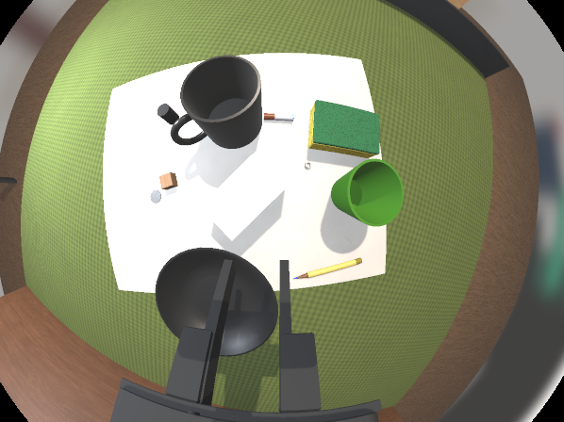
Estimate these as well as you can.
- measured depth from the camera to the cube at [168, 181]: 0.26 m.
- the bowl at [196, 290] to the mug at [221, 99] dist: 0.30 m.
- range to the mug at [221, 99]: 0.27 m.
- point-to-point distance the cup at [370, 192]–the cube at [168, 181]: 0.29 m.
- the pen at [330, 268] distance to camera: 0.30 m.
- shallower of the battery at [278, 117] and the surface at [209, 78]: The surface at [209, 78].
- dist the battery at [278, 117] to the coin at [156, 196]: 0.22 m.
